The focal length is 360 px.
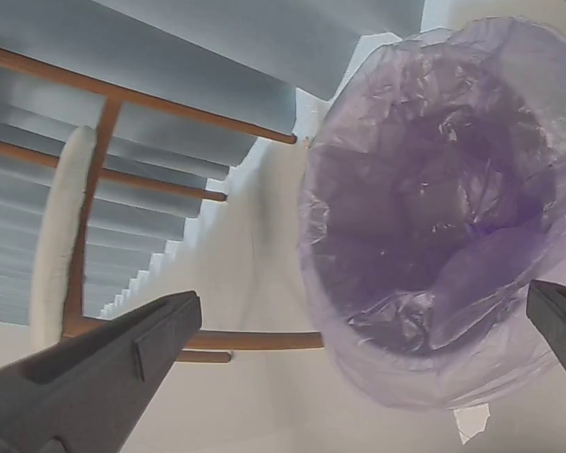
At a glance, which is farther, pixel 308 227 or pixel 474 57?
pixel 308 227

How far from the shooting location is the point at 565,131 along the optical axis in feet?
0.457

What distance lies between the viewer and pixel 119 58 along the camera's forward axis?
1.815ft

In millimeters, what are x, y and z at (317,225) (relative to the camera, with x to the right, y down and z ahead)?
(30, 0, 315)

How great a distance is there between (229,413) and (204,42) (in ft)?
2.801

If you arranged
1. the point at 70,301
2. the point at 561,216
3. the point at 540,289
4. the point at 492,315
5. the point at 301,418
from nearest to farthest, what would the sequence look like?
1. the point at 540,289
2. the point at 561,216
3. the point at 492,315
4. the point at 70,301
5. the point at 301,418

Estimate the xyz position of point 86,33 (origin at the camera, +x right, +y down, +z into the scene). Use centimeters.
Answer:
(-34.2, -29.0, 51.3)

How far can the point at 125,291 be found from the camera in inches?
74.44

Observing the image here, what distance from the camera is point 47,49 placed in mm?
497

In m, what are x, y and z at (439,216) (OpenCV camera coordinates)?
(0.165, -0.005, 0.359)

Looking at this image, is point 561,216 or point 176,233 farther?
point 176,233

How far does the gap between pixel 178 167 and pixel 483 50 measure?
83.3 centimetres

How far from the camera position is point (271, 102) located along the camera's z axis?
0.723 metres

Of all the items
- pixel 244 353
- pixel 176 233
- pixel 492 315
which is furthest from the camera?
pixel 176 233

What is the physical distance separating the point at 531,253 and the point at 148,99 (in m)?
0.627

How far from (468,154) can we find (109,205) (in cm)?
97.0

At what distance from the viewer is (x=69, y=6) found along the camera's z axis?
0.482 metres

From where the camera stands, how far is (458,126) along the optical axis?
9.82 inches

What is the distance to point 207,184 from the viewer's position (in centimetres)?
102.0

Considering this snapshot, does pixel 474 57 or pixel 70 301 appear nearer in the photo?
pixel 474 57

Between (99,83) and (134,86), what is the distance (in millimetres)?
59

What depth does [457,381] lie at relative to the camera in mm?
193

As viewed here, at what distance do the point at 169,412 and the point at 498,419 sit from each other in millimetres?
1205
